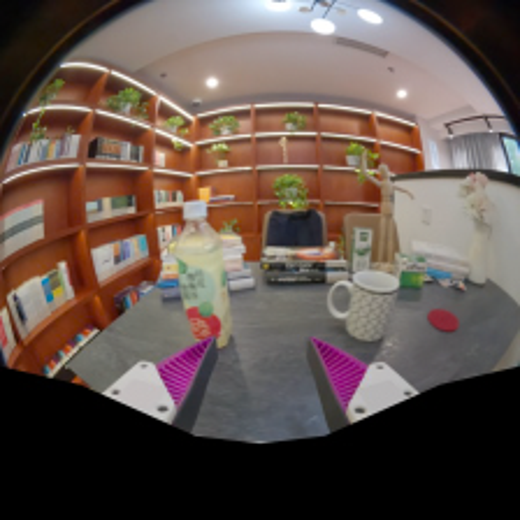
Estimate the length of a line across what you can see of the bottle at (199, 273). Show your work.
Actual size: about 6.1 cm
Opposite edges: (178, 277), (224, 269)
Size in the image = sqrt((224 - 178)^2 + (277 - 269)^2) = 47 px
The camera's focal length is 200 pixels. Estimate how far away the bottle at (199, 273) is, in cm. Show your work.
Distance from the camera = focal length * actual size / size in the image = 200 * 6.1 / 47 = 26.0 cm
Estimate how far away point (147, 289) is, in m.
1.76
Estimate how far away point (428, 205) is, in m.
0.82
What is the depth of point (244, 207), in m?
2.59
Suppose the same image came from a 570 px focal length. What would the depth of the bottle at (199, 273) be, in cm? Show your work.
Distance from the camera = focal length * actual size / size in the image = 570 * 6.1 / 47 = 74.0 cm
